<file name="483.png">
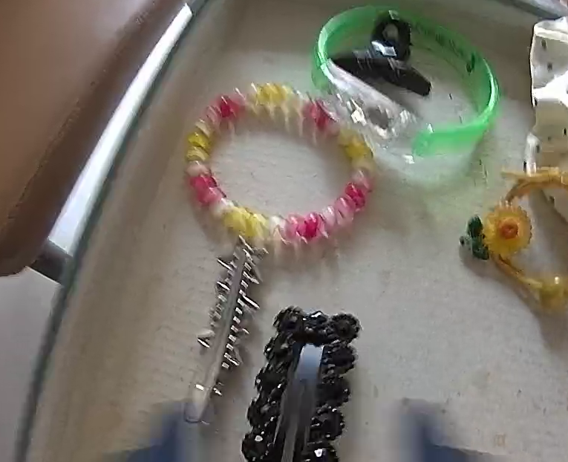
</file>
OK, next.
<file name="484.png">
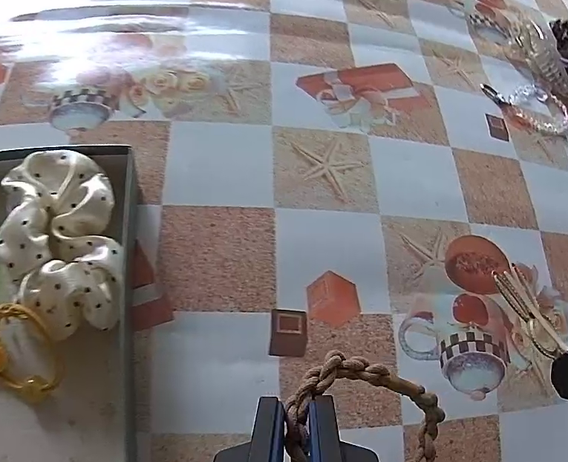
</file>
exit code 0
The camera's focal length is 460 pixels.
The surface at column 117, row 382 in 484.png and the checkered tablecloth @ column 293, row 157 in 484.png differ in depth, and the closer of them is the surface at column 117, row 382 in 484.png.
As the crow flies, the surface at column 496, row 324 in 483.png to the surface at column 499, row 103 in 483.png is 98 mm.
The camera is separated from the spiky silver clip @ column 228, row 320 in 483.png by 147 mm.
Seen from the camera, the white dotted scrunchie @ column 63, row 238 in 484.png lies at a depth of 210 mm.
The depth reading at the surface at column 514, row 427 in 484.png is 235 mm.
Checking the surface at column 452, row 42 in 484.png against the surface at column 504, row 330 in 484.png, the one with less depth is the surface at column 504, row 330 in 484.png.
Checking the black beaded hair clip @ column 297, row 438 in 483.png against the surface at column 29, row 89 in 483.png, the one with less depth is the black beaded hair clip @ column 297, row 438 in 483.png.
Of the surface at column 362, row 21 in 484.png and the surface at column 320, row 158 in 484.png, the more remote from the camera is the surface at column 362, row 21 in 484.png.
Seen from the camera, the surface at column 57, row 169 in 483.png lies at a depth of 358 mm.
